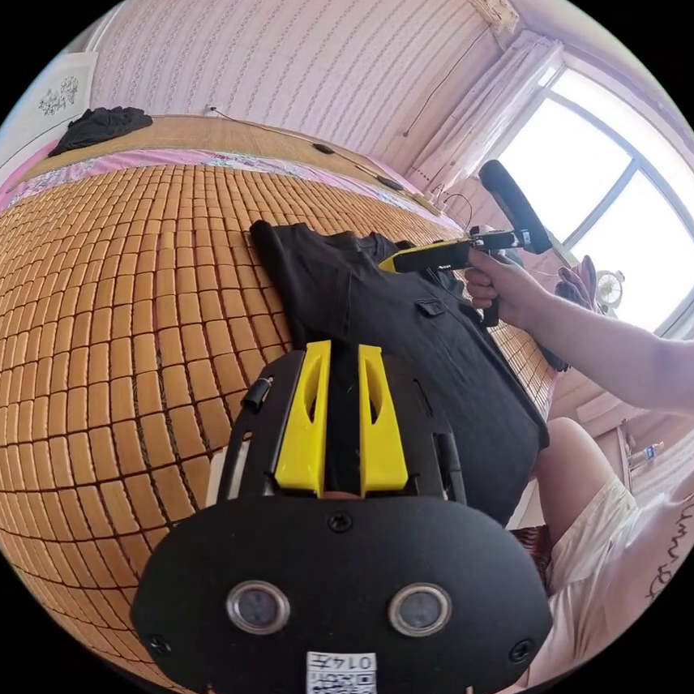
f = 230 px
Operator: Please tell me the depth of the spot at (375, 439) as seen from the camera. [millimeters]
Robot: About 72 millimeters.
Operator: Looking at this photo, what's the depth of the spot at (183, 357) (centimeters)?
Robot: About 15.2 centimeters.
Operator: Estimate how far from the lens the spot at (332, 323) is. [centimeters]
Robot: About 24.2 centimeters.
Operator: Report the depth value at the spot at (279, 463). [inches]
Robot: About 2.5 inches.
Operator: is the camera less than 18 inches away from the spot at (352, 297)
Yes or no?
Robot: Yes.
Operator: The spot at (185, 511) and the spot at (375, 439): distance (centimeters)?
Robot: About 13.3 centimeters.
